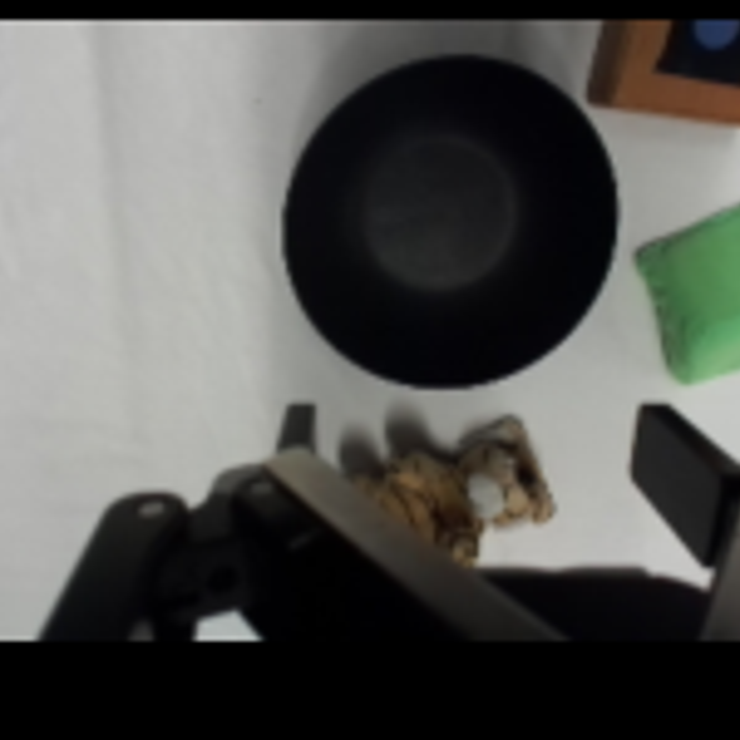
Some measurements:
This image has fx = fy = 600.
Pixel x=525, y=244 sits 37 cm from the camera.
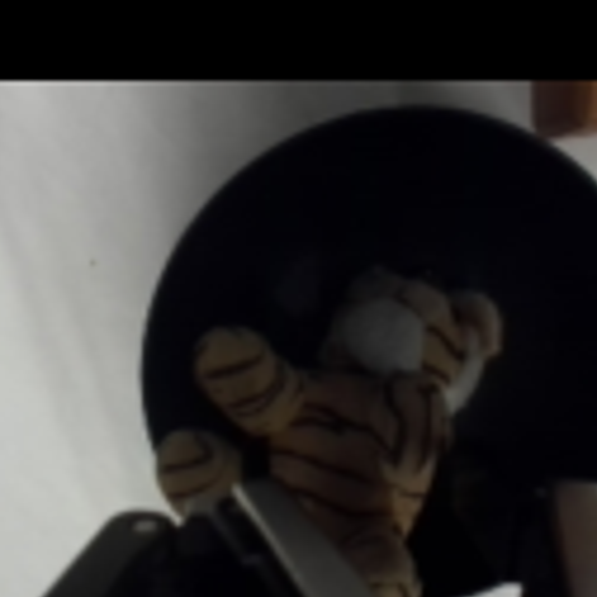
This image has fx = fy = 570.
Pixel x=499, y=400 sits 25 cm from the camera.
